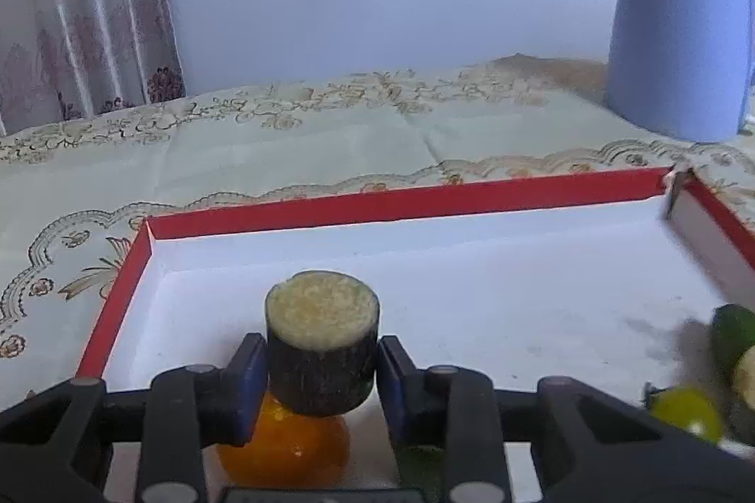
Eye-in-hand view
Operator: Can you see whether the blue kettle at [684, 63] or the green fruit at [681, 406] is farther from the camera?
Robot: The blue kettle
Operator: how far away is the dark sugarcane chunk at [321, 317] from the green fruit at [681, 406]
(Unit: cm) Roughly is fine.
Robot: 13cm
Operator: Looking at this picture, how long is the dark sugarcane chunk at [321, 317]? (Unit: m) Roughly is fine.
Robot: 0.04m
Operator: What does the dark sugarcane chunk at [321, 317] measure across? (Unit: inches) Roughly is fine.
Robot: 1in
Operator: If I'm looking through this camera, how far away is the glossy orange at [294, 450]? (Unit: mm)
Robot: 153mm
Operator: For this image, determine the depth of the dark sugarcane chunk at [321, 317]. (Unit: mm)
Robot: 140mm
